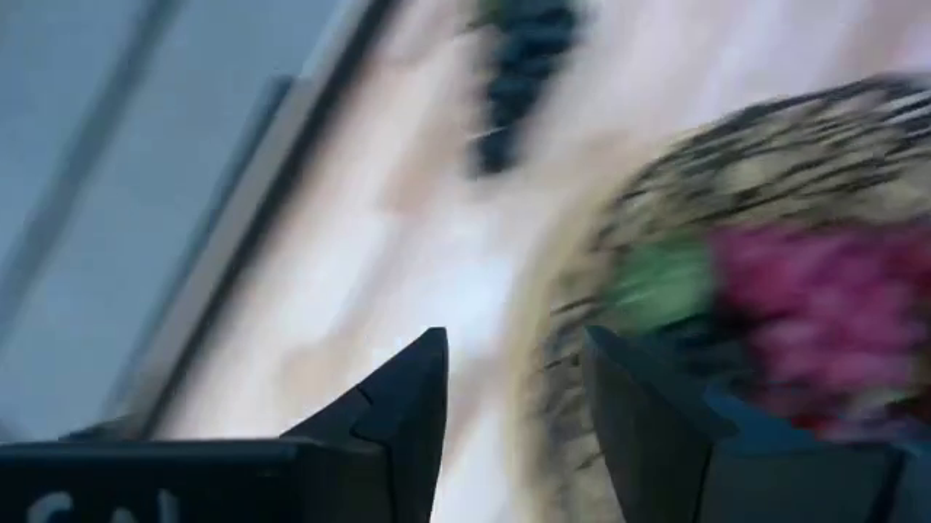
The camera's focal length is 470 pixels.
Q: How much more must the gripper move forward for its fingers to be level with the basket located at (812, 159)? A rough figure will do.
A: The basket located at (812, 159): 17 cm.
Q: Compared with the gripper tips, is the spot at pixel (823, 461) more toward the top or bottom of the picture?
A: The spot at pixel (823, 461) is nearer the bottom of the picture than the gripper tips.
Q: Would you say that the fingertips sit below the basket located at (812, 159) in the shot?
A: Yes.
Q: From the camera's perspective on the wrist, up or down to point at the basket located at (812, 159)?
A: Shift up.
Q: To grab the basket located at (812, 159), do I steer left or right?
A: Easy: right.
